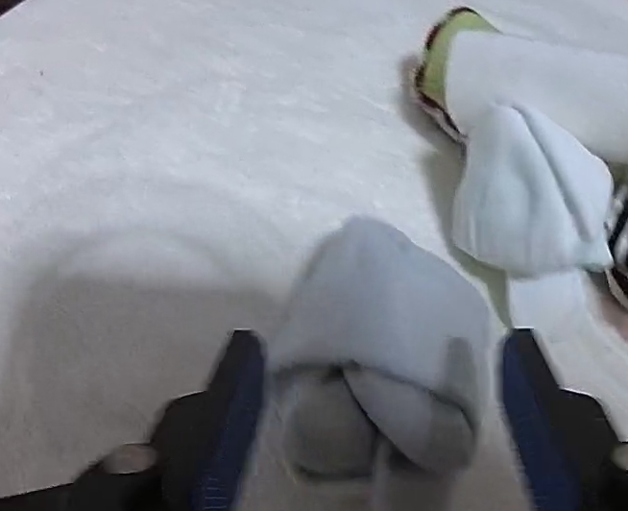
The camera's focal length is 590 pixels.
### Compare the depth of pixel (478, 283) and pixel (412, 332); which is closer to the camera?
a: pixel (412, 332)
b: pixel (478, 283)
a

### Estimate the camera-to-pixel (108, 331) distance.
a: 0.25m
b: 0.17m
b

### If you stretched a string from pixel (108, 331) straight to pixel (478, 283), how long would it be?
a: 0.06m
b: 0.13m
b

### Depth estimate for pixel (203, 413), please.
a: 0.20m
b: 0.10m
b

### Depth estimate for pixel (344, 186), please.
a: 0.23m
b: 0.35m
a

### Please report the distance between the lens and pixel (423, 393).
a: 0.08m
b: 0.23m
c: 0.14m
c

